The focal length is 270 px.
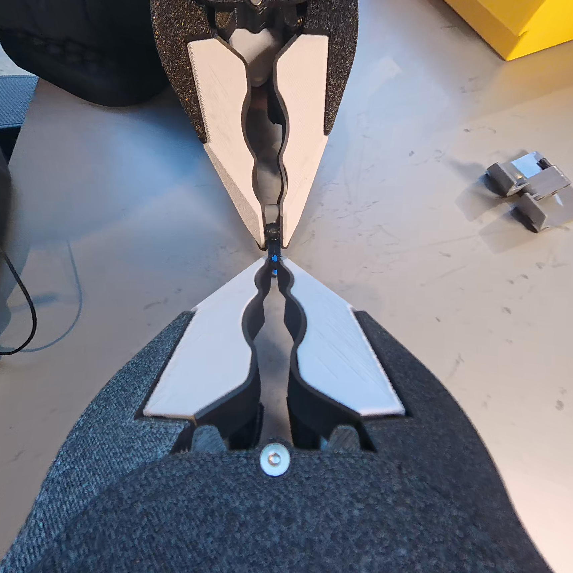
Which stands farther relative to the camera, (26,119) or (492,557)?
(26,119)

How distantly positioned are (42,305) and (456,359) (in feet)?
0.851

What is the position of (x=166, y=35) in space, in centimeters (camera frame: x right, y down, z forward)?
(-5.3, -11.1, 11.7)

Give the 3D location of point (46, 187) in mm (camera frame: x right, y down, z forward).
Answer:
(-184, -76, 199)

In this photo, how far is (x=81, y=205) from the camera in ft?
0.636

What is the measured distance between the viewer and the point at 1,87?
12.57 inches

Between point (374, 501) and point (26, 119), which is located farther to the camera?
point (26, 119)

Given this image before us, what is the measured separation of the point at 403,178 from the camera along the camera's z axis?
201 millimetres

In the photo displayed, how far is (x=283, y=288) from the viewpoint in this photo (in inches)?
5.21

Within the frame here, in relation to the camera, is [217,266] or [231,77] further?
[217,266]

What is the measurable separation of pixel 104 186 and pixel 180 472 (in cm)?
22.1

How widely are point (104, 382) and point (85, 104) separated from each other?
0.236 metres

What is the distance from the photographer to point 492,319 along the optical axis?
0.167 metres

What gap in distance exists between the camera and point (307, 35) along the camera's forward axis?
0.405 feet

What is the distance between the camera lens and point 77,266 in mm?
178

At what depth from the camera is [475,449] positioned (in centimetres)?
5.9

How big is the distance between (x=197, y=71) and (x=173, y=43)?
0.045 ft
